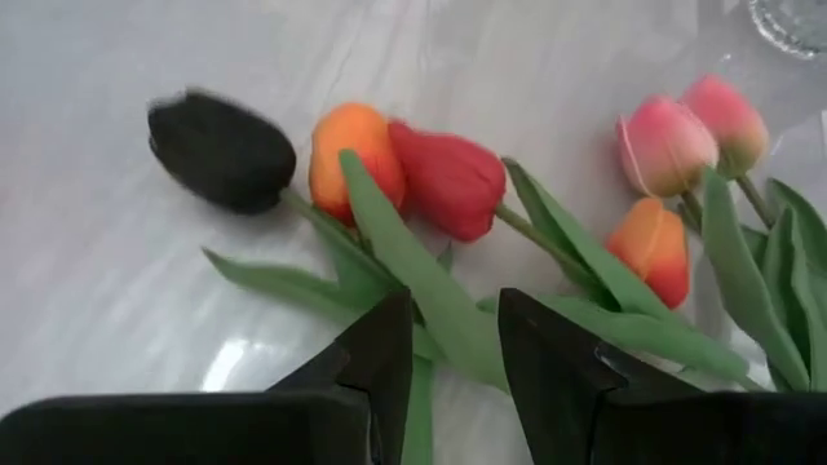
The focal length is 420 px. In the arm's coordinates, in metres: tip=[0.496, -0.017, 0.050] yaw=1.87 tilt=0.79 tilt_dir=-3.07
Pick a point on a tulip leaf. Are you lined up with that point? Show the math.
Tulip leaf: pixel (460, 327)
Spot straight below the gripper: (435, 326)
Gap right in the picture ≈ 0.008 m
Gap up in the picture ≈ 0.000 m
Picture right, in the arm's axes = (cos(yaw), sin(yaw)) = (cos(1.87), sin(1.87)) = (-0.295, 0.956)
Picture up, in the arm's axes = (-sin(yaw), cos(yaw)) = (-0.956, -0.295)
Move = gap right × picture right + gap up × picture up = 0.008 × (-0.295, 0.956) + 0.000 × (-0.956, -0.295) = (-0.002, 0.008) m
New position = tip + move = (0.496, -0.017) + (-0.002, 0.008) = (0.494, -0.009) m
Distance to move = √((-0.002)² + 0.008²) = 0.008 m
Lined up (within 0.02 m)? 0.008 < 0.02, so yes
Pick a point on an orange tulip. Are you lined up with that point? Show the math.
Orange tulip: pixel (648, 243)
Spot straight below the gripper: (435, 326)
Gap right in the picture ≈ 0.079 m
Gap up in the picture ≈ 0.032 m
Picture right, in the arm's axes = (cos(yaw), sin(yaw)) = (cos(1.87), sin(1.87)) = (-0.295, 0.956)
Picture up, in the arm's axes = (-sin(yaw), cos(yaw)) = (-0.956, -0.295)
Move = gap right × picture right + gap up × picture up = 0.079 × (-0.295, 0.956) + 0.032 × (-0.956, -0.295) = (-0.054, 0.066) m
New position = tip + move = (0.496, -0.017) + (-0.054, 0.066) = (0.442, 0.049) m
Distance to move = √((-0.054)² + 0.066²) = 0.085 m
Lined up (within 0.02 m)? 0.085 ≥ 0.02, so no
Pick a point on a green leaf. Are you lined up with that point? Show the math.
Green leaf: pixel (744, 292)
Spot straight below the gripper: (435, 326)
Gap right in the picture ≈ 0.121 m
Gap up in the picture ≈ 0.017 m
Picture right, in the arm's axes = (cos(yaw), sin(yaw)) = (cos(1.87), sin(1.87)) = (-0.295, 0.956)
Picture up, in the arm's axes = (-sin(yaw), cos(yaw)) = (-0.956, -0.295)
Move = gap right × picture right + gap up × picture up = 0.121 × (-0.295, 0.956) + 0.017 × (-0.956, -0.295) = (-0.052, 0.111) m
New position = tip + move = (0.496, -0.017) + (-0.052, 0.111) = (0.444, 0.094) m
Distance to move = √((-0.052)² + 0.111²) = 0.123 m
Lined up (within 0.02 m)? 0.123 ≥ 0.02, so no
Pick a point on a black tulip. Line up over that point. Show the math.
Black tulip: pixel (222, 150)
Spot straight below the gripper: (435, 326)
Gap right in the picture ≈ -0.071 m
Gap up in the picture ≈ 0.053 m
Picture right, in the arm's axes = (cos(yaw), sin(yaw)) = (cos(1.87), sin(1.87)) = (-0.295, 0.956)
Picture up, in the arm's axes = (-sin(yaw), cos(yaw)) = (-0.956, -0.295)
Move = gap right × picture right + gap up × picture up = -0.071 × (-0.295, 0.956) + 0.053 × (-0.956, -0.295) = (-0.030, -0.084) m
New position = tip + move = (0.496, -0.017) + (-0.030, -0.084) = (0.466, -0.101) m
Distance to move = √((-0.030)² + (-0.084)²) = 0.089 m
Already lined up (within 0.02 m)? 0.089 ≥ 0.02, so no
